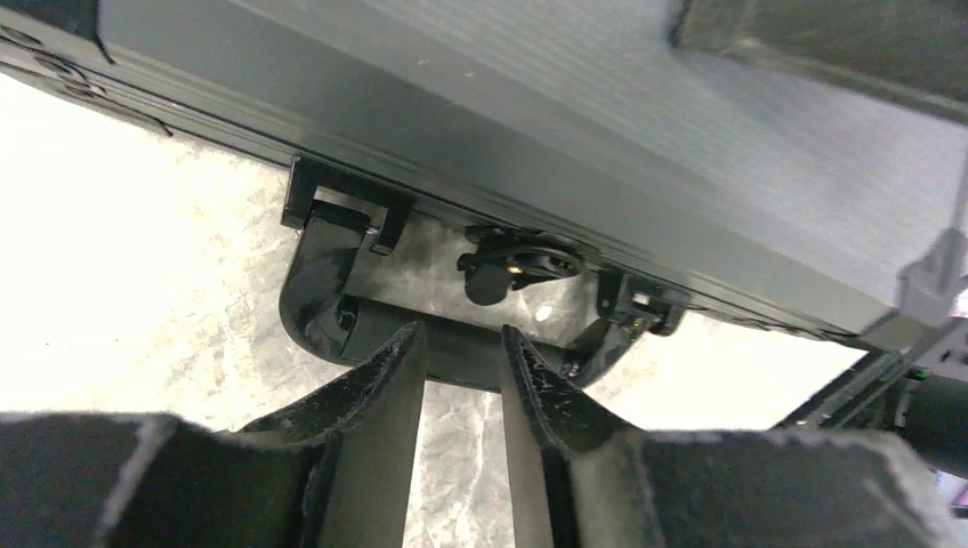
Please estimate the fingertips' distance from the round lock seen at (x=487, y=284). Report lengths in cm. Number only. 2.8
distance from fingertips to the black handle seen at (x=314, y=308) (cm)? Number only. 4.9
